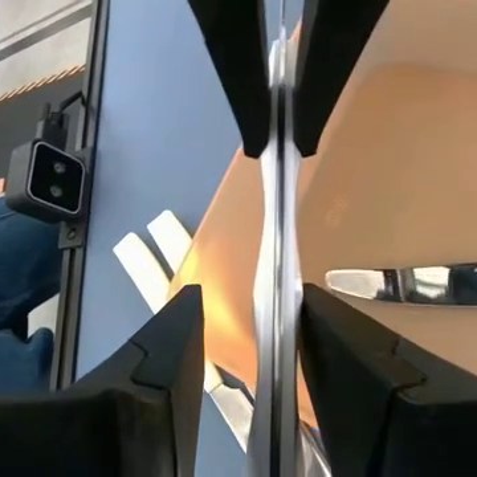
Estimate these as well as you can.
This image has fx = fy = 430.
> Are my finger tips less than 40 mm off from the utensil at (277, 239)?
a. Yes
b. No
a.
